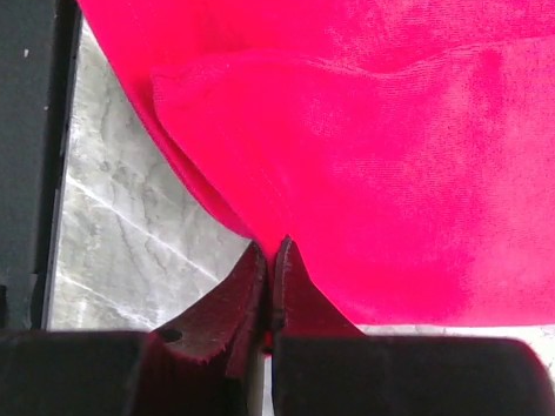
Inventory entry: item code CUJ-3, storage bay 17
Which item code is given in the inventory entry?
CUJ-3

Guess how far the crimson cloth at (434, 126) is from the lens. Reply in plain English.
About 5.8 inches.

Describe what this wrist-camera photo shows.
A dark two-fingered gripper at the bottom of the view is at the edge of a bright pinkish-red cloth. The cloth is partly folded over and lies on a grey, marble-look surface. A black object with a straight edge runs along the left side.

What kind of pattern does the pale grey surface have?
Marble-like veining

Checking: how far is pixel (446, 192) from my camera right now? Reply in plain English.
Close to 6.1 inches.

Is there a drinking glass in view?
No, there is no drinking glass in view.

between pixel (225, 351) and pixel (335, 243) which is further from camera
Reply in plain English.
I'd go with pixel (335, 243).

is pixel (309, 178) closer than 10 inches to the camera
Yes.

